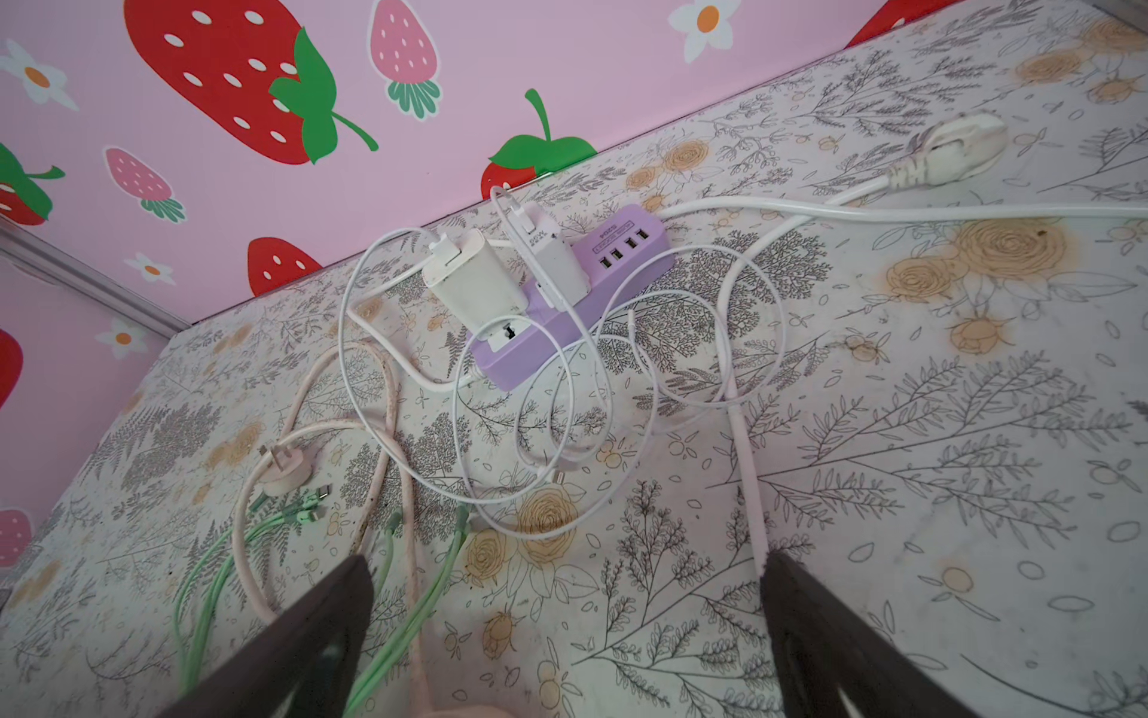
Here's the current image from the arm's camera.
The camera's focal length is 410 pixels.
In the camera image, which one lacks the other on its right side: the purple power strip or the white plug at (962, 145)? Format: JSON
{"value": "the white plug"}
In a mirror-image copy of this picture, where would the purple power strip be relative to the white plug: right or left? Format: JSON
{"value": "right"}
